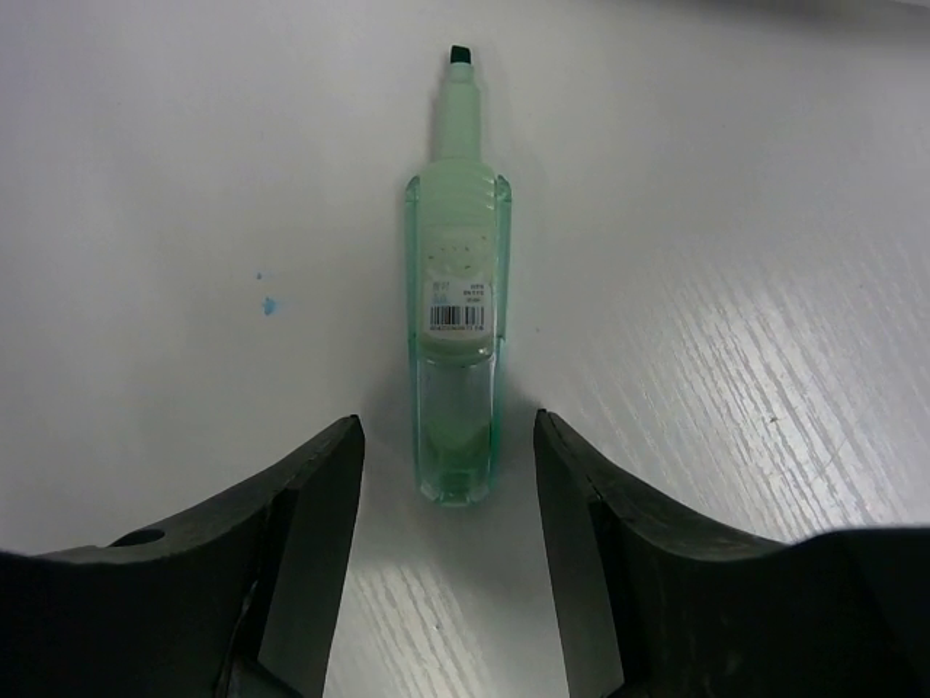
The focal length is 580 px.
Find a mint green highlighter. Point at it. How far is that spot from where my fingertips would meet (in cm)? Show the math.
Where the fingertips would meet: at (447, 427), depth ≈ 14.9 cm
Mint green highlighter: at (457, 199), depth ≈ 13.9 cm
Forward = object depth - fingertip depth = 13.9 - 14.9 = -1.0 cm
Right of the fingertips ≈ 0.3 cm
Down from the fingertips ≈ -5.6 cm
Distance = sqrt(forward^2 + right^2 + down^2) = sqrt((-1.0)^2 + 0.3^2 + (-5.6)^2) = 5.7 cm
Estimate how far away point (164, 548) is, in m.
0.067
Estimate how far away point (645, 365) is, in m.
0.148
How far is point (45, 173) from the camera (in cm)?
16.2
